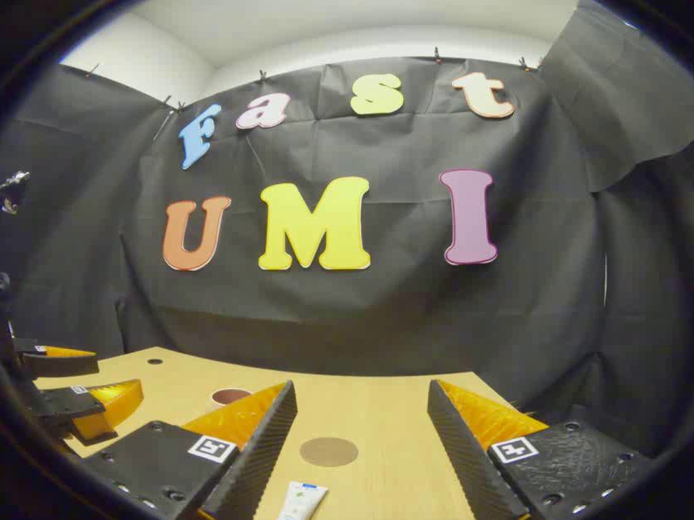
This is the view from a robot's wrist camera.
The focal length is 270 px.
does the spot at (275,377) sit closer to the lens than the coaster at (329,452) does No.
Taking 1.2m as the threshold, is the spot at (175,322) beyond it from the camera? No.
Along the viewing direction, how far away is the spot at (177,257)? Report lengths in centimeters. 90.9
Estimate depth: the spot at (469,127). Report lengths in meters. 0.721
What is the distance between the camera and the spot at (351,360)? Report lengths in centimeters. 73.7
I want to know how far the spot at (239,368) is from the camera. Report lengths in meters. 0.740
